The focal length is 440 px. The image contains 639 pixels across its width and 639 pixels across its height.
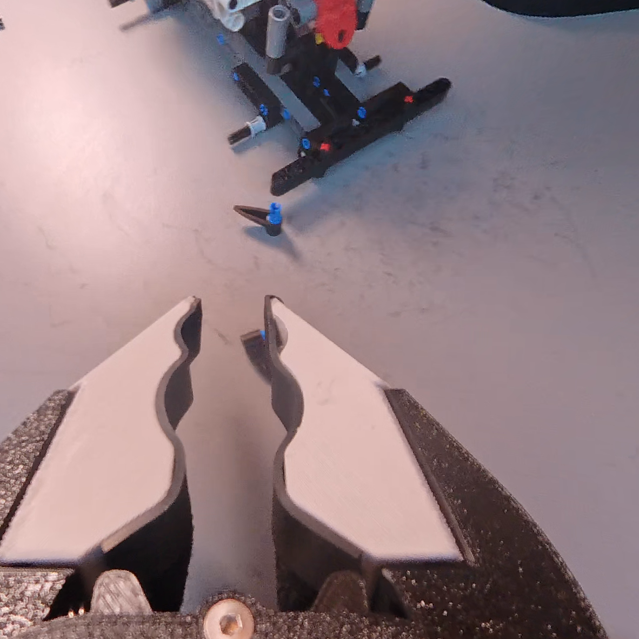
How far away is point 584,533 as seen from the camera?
0.163m

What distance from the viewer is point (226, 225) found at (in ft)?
0.650

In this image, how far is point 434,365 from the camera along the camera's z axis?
0.600 ft

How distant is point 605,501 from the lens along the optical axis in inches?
6.68

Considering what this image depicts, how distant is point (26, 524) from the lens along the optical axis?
0.058 meters

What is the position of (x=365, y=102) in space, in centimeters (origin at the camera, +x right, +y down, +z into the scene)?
(1.8, -10.2, 22.3)

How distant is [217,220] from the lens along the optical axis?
0.198m

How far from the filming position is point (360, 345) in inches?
7.17

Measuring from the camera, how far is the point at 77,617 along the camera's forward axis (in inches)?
2.03

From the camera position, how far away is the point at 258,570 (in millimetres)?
140
